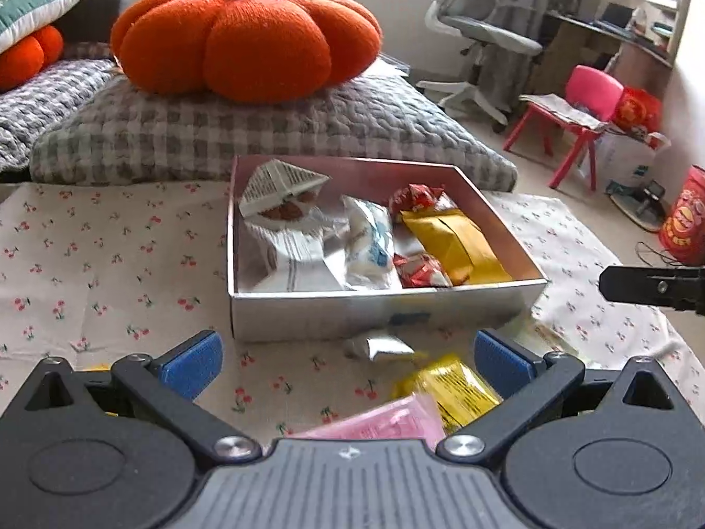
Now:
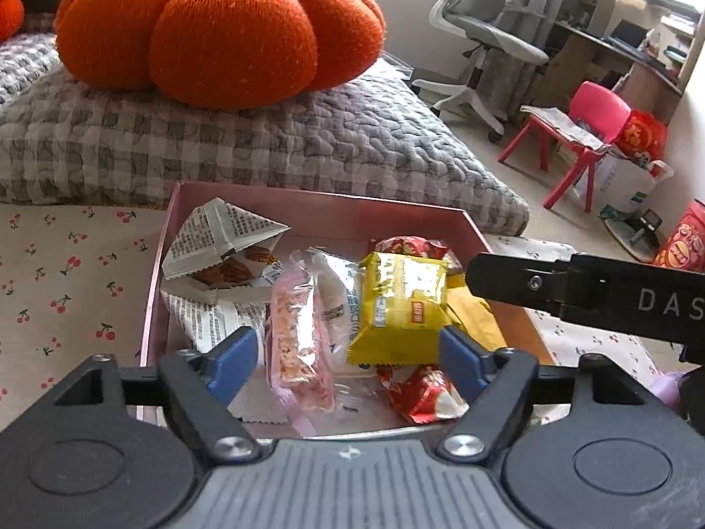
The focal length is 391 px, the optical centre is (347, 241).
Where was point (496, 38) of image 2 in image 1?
[490, 34]
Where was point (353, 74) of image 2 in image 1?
[358, 72]
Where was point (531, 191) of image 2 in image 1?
[537, 174]
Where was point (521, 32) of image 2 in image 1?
[513, 26]
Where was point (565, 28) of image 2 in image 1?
[556, 17]
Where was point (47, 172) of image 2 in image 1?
[124, 158]
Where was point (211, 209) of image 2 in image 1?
[271, 166]
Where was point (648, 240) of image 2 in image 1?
[654, 210]
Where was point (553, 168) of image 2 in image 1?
[558, 152]
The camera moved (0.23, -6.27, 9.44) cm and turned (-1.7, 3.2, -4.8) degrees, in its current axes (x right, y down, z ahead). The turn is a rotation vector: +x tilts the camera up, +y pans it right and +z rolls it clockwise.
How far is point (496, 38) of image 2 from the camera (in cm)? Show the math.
Same point in image 1: (490, 34)
Lens distortion: too large to triangulate
Depth by eye ≈ 141.9 cm
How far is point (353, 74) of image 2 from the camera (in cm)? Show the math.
Same point in image 1: (358, 72)
Lens distortion: too large to triangulate
Depth by eye ≈ 36.2 cm
